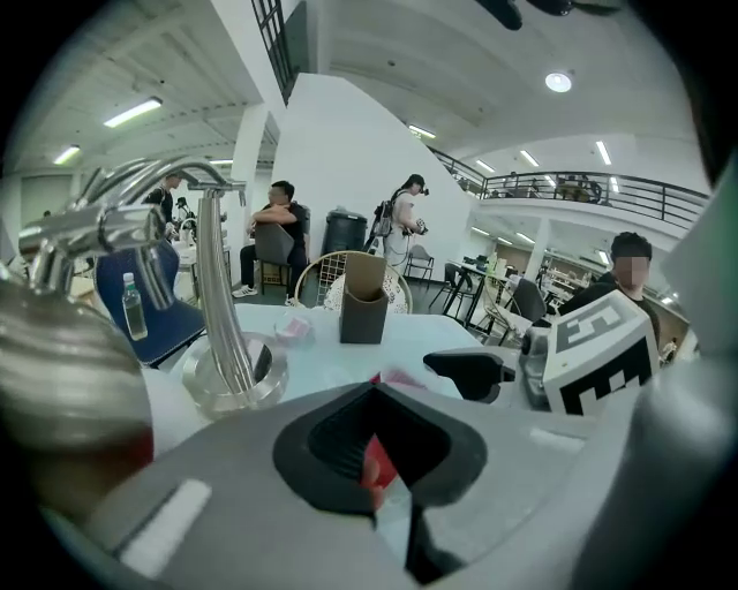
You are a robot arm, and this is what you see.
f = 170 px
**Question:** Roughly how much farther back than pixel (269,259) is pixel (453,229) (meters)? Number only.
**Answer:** 1.75

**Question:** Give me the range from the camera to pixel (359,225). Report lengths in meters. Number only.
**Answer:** 2.23

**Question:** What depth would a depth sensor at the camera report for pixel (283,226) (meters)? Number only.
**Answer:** 1.41

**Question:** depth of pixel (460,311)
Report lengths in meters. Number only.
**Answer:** 2.18

